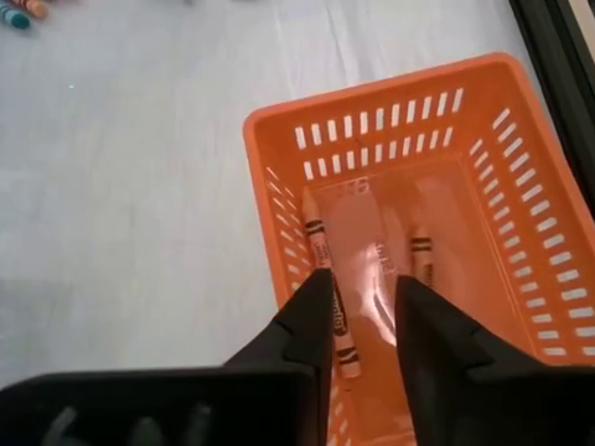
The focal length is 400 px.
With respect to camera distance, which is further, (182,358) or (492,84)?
(182,358)

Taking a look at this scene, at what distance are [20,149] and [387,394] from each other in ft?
0.772

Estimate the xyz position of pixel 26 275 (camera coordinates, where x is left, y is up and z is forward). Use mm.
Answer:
(137, -27, 213)

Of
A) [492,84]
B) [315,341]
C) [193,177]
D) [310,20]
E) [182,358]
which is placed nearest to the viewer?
[315,341]

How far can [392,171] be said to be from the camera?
0.202m

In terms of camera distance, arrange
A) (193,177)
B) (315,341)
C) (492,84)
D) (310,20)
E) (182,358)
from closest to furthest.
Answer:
(315,341) → (492,84) → (182,358) → (193,177) → (310,20)

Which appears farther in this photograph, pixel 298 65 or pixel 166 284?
pixel 298 65

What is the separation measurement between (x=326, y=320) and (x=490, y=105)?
0.135 metres

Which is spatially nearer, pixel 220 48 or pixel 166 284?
pixel 166 284

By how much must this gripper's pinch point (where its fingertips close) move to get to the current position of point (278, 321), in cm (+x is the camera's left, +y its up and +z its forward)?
(2.2, 0.0, -3.2)

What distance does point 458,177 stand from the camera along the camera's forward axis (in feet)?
0.646

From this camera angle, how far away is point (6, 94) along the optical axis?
247mm

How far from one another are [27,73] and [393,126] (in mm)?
221

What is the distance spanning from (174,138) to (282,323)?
0.178m

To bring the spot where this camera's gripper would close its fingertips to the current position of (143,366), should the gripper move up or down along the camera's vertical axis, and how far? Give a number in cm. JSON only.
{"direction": "down", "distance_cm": 4.8}

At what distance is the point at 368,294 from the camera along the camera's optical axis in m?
0.187

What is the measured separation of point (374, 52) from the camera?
0.231 meters

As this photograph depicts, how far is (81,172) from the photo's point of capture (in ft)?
0.745

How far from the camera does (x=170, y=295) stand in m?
0.201

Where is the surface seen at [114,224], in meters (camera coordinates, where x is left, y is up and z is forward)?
(0.095, -0.001, 0.216)

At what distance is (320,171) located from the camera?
0.635 ft

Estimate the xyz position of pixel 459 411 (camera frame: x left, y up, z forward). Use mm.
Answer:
(-27, -31, 64)

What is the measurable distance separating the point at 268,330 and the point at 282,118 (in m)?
0.105

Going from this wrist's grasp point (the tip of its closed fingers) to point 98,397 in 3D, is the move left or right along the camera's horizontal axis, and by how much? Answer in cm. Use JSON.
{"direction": "left", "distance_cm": 3.7}

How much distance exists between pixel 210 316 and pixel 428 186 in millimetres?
125

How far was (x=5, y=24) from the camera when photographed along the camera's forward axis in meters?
0.262

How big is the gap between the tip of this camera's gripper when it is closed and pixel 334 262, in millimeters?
85
